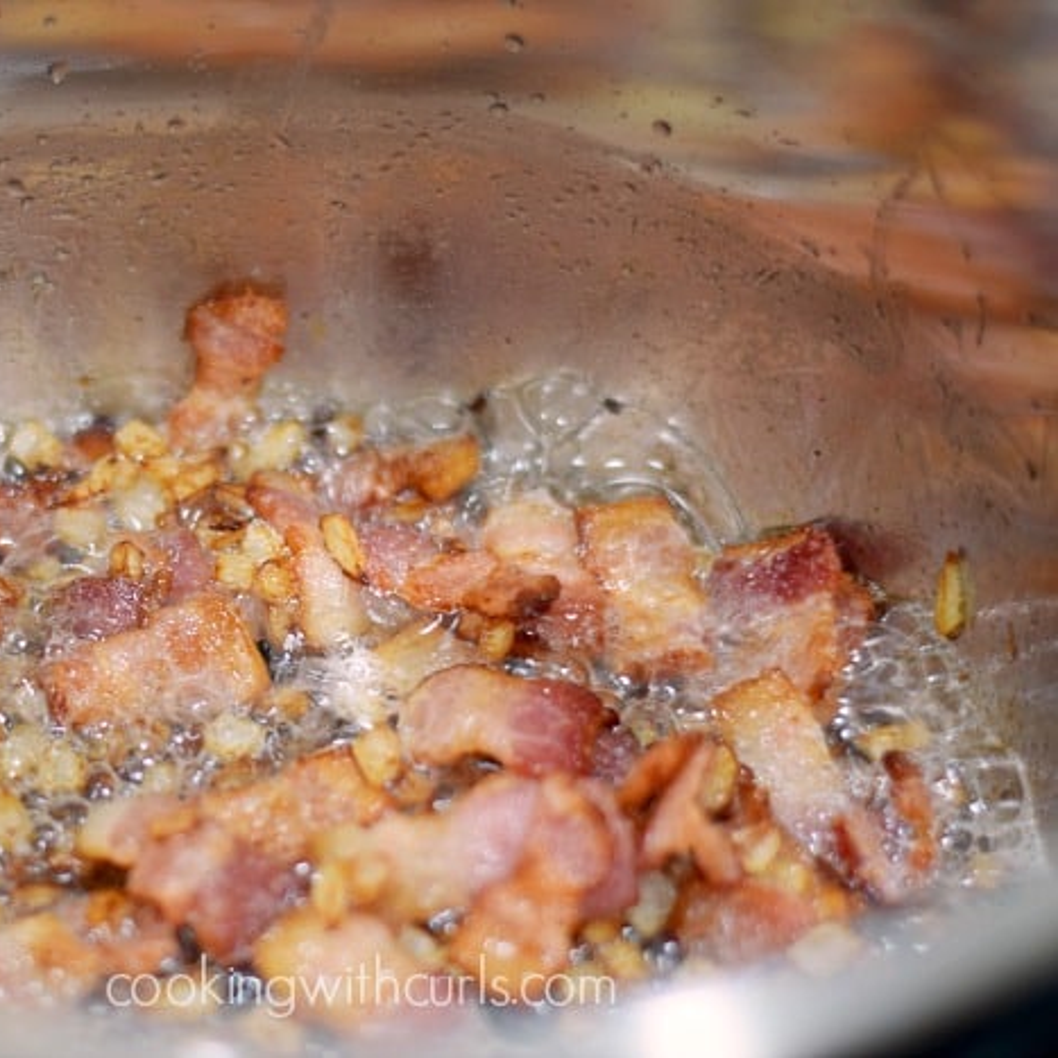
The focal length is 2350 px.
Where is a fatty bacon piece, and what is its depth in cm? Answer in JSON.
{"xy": [490, 848], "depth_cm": 27.4}
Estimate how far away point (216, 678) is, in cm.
29.9
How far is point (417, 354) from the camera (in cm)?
34.0
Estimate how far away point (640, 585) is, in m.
0.31
